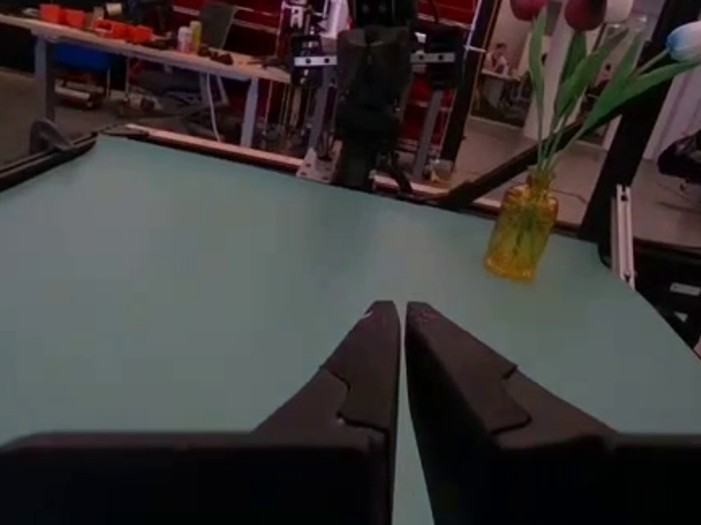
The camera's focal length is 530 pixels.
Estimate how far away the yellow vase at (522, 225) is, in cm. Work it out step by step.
Real size ~ 6.3 cm
Edge pixels: (497, 217), (549, 234)
Size in pixels = sqrt((549 - 497)**2 + (234 - 217)**2) = 55 px
Depth = focal length * real size / size in pixels = 530 * 6.3 / 55 = 60.7 cm
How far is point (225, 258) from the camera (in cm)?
51.4
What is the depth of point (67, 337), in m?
0.362
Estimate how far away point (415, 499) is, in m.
0.298
